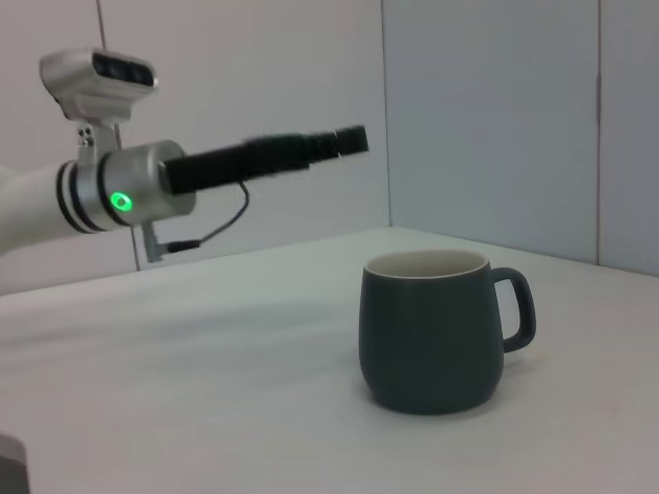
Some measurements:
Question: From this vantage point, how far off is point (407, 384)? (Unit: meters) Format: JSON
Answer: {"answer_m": 0.392}

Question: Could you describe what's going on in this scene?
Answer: A dark grey-green mug with a pale interior stands on a plain white surface. To the left, a pale robot arm with a black tool on its end and a glowing green light reaches in from the side. Pale, plain panels stand behind them.

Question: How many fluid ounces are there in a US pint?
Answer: There are 16 US fluid ounces in a US pint.

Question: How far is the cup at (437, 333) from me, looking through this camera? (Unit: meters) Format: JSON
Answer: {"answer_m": 0.382}

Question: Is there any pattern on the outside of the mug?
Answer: No, the outside of the mug is a plain, solid colour.

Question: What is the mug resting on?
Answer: A white tabletop

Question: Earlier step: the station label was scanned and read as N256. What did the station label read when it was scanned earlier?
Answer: N256

